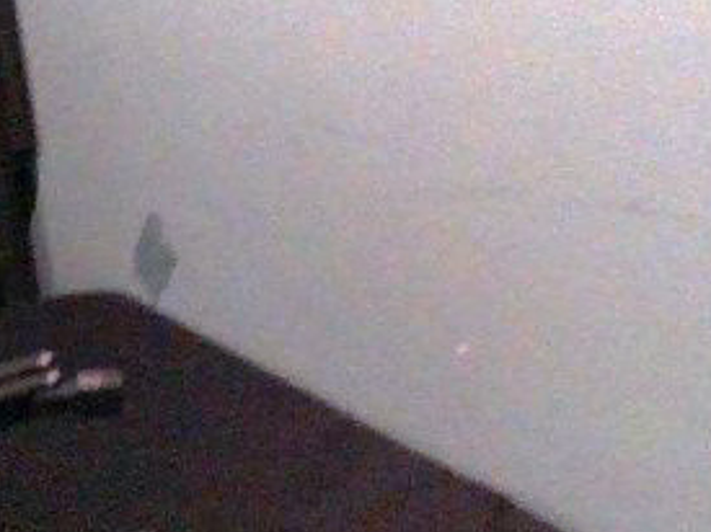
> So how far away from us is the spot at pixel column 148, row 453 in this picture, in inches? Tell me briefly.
The spot at pixel column 148, row 453 has a depth from the camera of 24.0 inches.
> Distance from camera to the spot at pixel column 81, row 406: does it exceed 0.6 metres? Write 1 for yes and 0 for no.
0
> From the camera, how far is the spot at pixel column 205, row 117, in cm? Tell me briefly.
Along the camera's viewing axis, the spot at pixel column 205, row 117 is 70.9 centimetres out.
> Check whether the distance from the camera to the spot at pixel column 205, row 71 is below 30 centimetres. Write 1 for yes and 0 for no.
0
